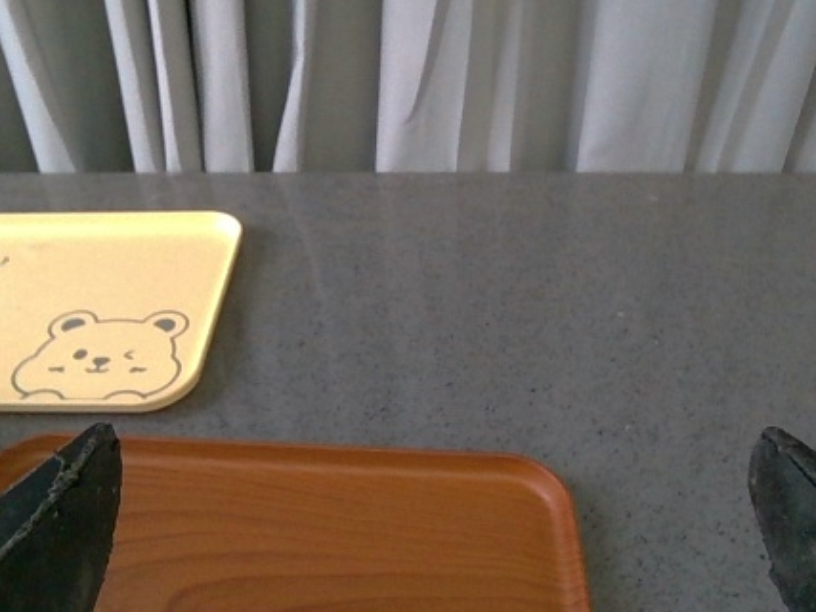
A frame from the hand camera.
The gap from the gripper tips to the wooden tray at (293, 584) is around 279 mm.
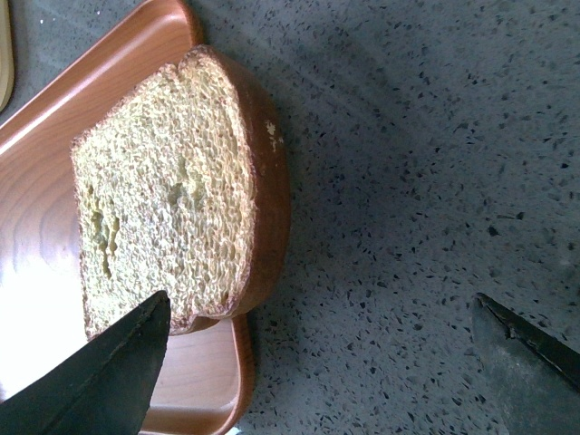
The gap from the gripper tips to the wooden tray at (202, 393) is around 108 mm.
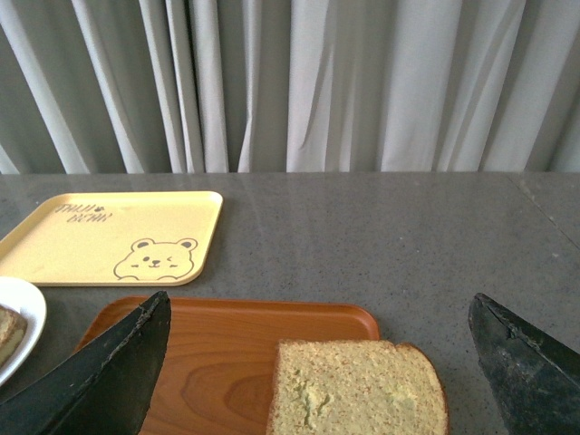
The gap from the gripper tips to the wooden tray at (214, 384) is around 280 mm.
